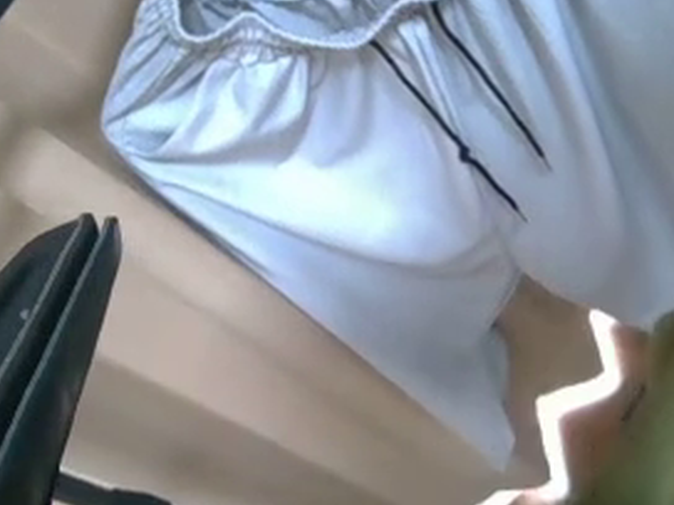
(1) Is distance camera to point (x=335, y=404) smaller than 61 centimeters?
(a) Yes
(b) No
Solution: b
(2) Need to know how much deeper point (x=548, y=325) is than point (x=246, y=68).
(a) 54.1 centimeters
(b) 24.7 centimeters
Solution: a
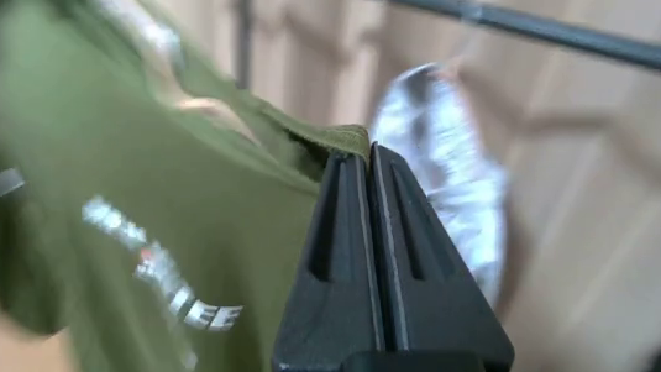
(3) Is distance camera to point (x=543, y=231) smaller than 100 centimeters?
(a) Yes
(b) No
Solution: a
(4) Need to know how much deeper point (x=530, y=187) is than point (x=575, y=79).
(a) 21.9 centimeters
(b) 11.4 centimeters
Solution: b
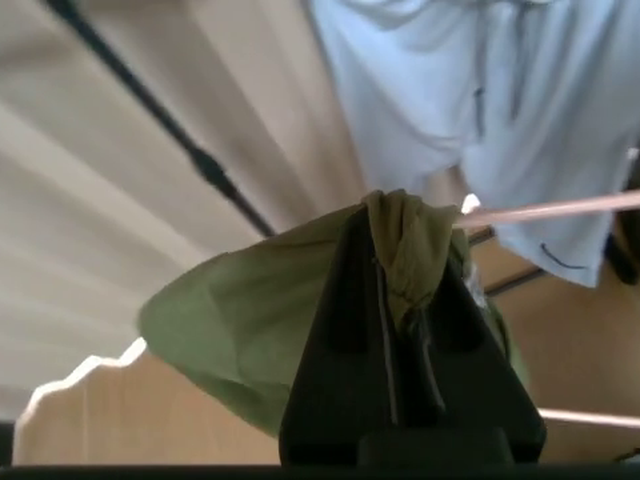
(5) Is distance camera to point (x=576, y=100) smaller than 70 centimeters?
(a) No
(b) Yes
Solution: b
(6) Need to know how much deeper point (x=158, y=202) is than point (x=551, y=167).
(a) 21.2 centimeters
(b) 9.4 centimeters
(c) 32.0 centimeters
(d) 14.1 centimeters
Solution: a
